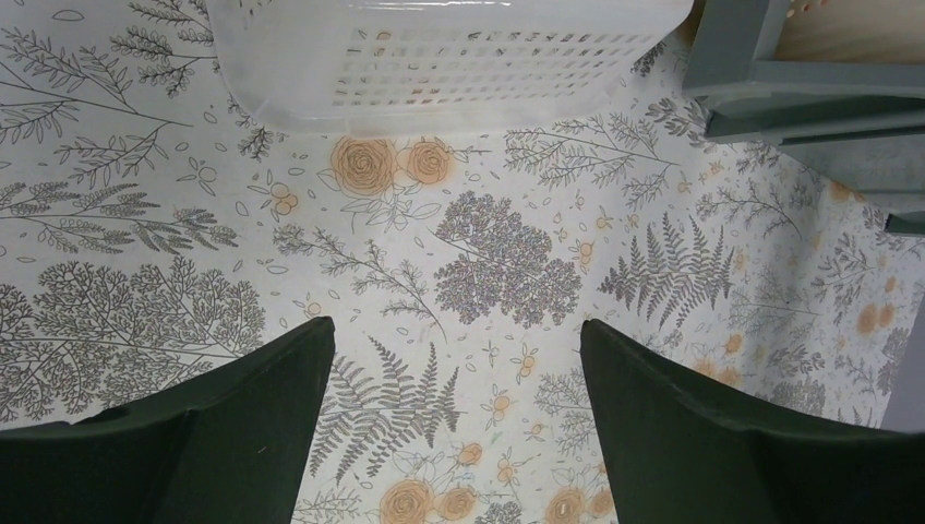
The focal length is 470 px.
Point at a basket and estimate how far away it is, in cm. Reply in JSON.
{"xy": [361, 68], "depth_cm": 21.3}
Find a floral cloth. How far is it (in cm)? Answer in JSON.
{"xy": [203, 228], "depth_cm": 25.1}
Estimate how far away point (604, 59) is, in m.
0.27
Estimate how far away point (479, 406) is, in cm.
34.3
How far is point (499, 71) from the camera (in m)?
0.25
